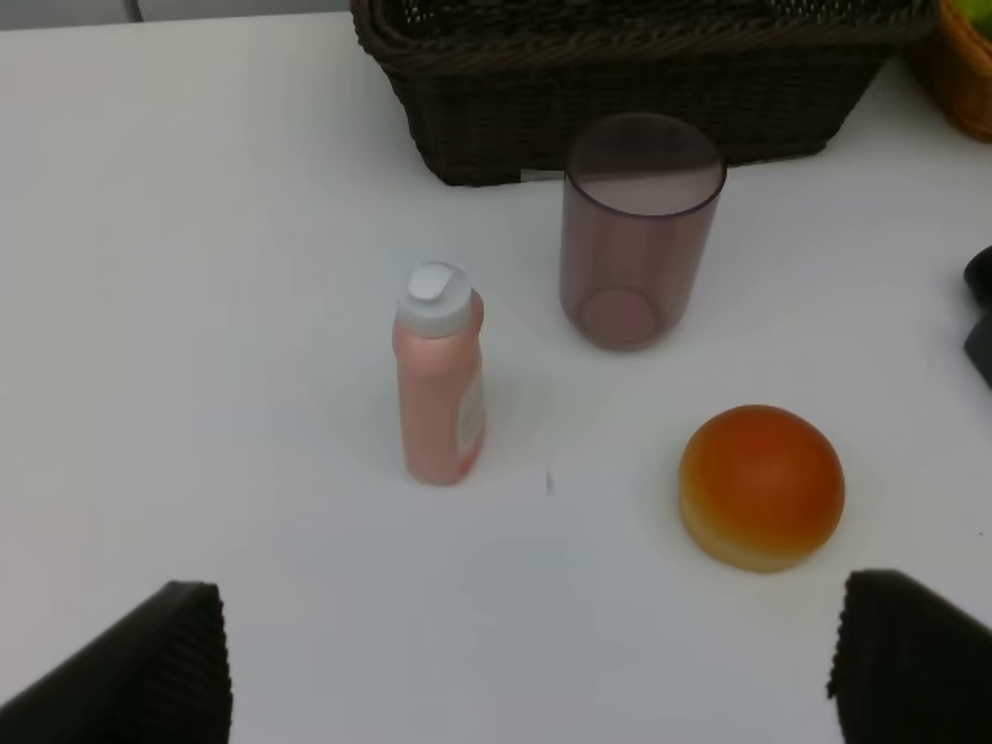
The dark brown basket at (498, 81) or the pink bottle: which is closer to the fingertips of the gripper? the pink bottle
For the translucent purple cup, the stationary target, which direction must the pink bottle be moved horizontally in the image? right
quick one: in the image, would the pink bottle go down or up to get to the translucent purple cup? up
